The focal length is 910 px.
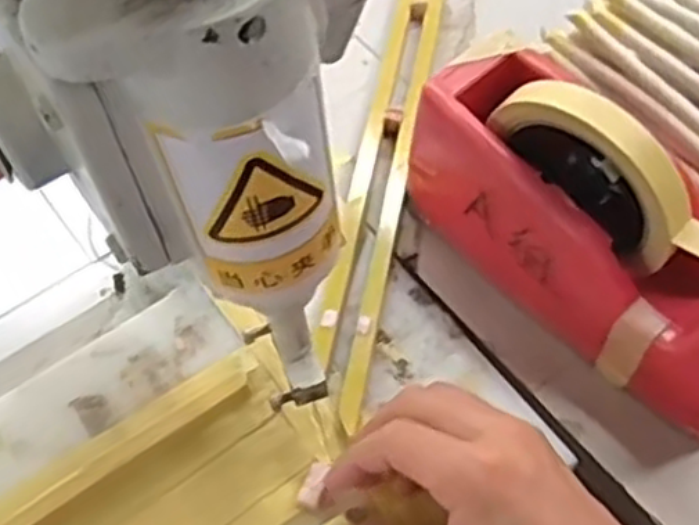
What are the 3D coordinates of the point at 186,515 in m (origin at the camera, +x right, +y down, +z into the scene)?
(-0.076, 0.118, 0.423)

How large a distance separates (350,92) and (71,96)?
339mm

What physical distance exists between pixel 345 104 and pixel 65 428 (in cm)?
24.8

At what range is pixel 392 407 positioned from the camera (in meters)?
0.402

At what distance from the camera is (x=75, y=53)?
215 millimetres

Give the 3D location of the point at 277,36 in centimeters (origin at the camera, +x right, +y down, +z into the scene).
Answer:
(-1.8, -5.7, 22.9)

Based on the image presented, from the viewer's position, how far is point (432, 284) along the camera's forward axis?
0.482 metres

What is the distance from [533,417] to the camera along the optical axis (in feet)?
1.453

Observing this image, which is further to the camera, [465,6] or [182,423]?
[465,6]

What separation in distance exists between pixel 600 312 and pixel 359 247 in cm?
13.7

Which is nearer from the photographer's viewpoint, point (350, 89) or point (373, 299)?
point (373, 299)

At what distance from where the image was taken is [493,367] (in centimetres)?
45.5

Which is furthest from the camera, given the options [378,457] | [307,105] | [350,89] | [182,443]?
[350,89]

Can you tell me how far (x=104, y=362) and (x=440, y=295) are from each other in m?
0.178

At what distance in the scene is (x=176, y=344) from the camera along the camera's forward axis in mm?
473

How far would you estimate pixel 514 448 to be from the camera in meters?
0.373

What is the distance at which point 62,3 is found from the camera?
0.220 m

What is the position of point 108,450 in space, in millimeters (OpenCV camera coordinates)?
(-117, 91, 442)

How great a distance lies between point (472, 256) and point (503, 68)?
0.100 m

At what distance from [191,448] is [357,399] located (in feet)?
0.274

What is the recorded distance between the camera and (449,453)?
36.9 cm

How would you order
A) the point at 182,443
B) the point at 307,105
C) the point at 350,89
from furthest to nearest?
1. the point at 350,89
2. the point at 182,443
3. the point at 307,105

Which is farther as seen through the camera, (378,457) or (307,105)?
(378,457)
